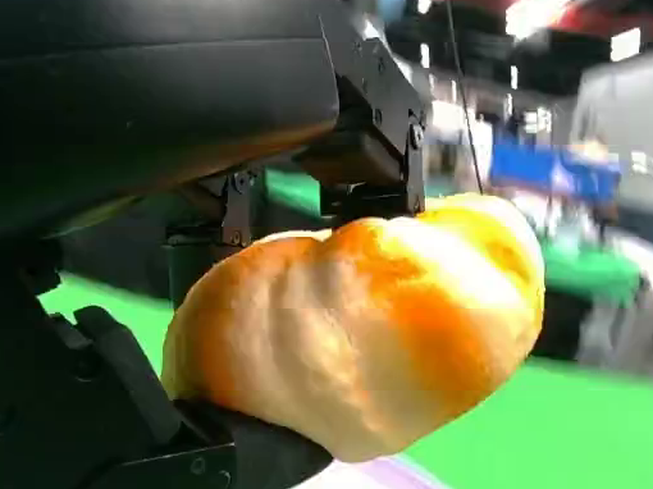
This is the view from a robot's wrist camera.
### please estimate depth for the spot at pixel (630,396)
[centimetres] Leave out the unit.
47.0

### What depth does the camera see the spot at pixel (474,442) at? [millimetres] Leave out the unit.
335

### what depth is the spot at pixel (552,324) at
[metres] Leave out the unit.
0.787

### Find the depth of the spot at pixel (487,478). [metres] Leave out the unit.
0.295

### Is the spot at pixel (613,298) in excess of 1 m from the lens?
nope

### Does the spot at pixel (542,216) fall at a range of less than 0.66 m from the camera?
nope

